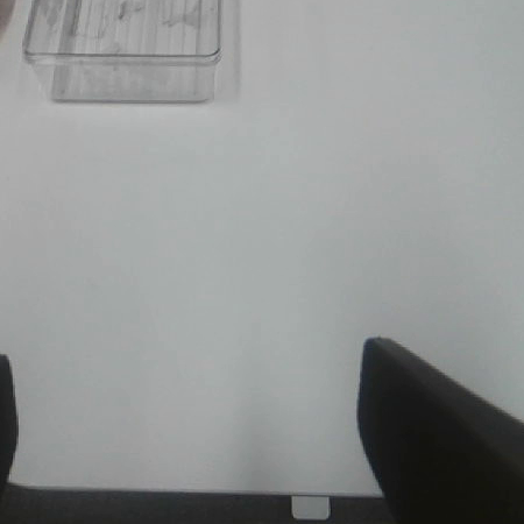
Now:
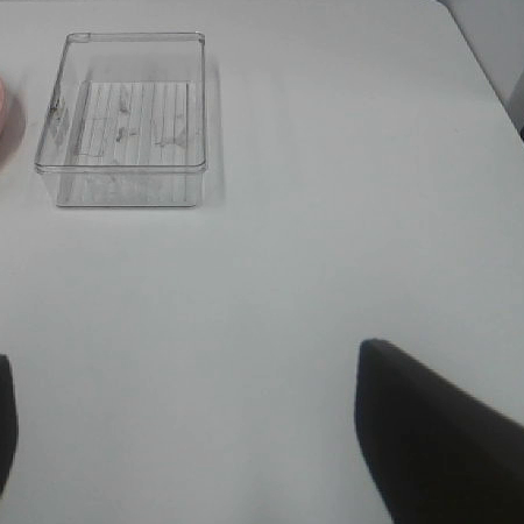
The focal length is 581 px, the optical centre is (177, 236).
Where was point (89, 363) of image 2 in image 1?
[90, 279]
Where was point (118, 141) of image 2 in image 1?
[120, 19]
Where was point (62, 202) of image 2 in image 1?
[57, 95]
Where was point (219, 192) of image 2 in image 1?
[234, 84]
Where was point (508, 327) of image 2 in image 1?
out of view
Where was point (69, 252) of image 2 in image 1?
[67, 153]
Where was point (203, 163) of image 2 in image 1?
[216, 52]
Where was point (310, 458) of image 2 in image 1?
[318, 383]
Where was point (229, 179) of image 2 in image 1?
[247, 68]
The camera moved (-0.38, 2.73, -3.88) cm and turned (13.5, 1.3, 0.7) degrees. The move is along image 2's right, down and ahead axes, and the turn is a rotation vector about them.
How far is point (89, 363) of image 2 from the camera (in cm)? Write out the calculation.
In image 1: (90, 279)
Lens distortion: small
Corrected for the turn = (90, 279) rotated by (-13.5, -1.3, -0.7) degrees = (73, 423)
Shift in y = 423 - 363 = 60 px
Pixels from centre = 423 - 236 = 187 px
Depth = (focal length * move down - pixels from centre * move ahead) / shift = (581 * 2.73 - 187 * (-3.88)) / 60 = (1586.13 - (-725.56)) / 60 = 2311.69 / 60 = 38.5 cm
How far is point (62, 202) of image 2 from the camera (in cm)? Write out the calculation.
In image 1: (57, 95)
Lens distortion: small
Corrected for the turn = (57, 95) rotated by (-13.5, -1.3, -0.7) degrees = (46, 236)
Shift in y = 236 - 202 = 34 px
Pixels from centre = 236 - 236 = 0 px
Depth = (focal length * move down - pixels from centre * move ahead) / shift = (581 * 2.73 - 0 * (-3.88)) / 34 = (1586.13 - 0) / 34 = 1586.13 / 34 = 46.7 cm
